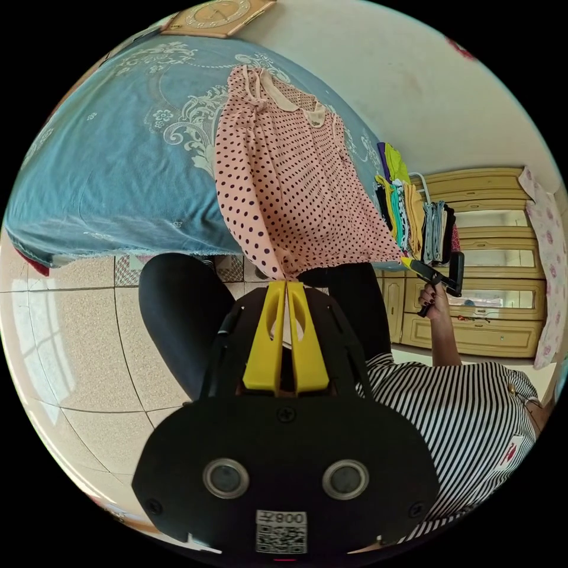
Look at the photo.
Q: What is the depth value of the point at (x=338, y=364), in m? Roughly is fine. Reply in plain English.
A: Along the camera's viewing axis, the point at (x=338, y=364) is 0.07 meters out.
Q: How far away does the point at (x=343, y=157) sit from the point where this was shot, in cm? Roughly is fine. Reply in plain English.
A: The point at (x=343, y=157) lies at roughly 42 centimeters from the camera.
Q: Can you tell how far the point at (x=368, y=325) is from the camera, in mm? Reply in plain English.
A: Relative to the camera, the point at (x=368, y=325) sits at a depth of 403 millimeters.
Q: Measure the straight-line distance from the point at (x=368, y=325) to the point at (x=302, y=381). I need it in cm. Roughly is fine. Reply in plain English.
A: The distance from the point at (x=368, y=325) to the point at (x=302, y=381) is 41 centimeters.
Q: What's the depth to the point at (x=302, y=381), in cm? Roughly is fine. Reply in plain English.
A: The point at (x=302, y=381) appears at a camera distance of 6 centimeters.
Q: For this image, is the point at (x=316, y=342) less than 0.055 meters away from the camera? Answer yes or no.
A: No
